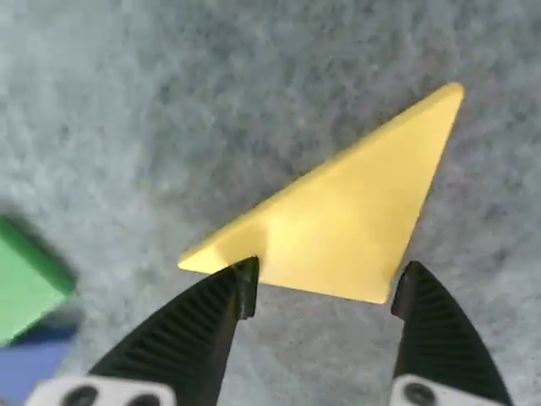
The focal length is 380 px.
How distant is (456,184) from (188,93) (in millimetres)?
74

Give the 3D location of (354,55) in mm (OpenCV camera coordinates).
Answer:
(21, -33, 90)

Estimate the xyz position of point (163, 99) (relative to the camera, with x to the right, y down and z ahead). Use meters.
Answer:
(-0.026, -0.025, 0.098)

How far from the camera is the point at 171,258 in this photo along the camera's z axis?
0.396 feet

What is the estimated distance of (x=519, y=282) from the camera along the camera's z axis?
11.7 centimetres

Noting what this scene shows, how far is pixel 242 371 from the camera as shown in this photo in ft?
0.468

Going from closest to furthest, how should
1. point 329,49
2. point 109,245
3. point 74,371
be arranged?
1. point 329,49
2. point 109,245
3. point 74,371

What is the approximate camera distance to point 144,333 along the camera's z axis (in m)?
0.088

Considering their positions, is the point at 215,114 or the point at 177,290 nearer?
the point at 215,114

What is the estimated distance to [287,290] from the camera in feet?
0.407

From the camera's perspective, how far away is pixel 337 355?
5.38 inches

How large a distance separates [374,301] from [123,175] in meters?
0.086

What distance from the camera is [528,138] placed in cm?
9.6

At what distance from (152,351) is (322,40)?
8.0 centimetres

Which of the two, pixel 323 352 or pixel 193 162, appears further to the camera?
pixel 323 352

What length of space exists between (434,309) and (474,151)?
1.62 inches

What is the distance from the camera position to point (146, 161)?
0.106 meters

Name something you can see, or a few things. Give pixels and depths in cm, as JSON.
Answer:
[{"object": "yellow triangle", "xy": [347, 224], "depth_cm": 10.6}]
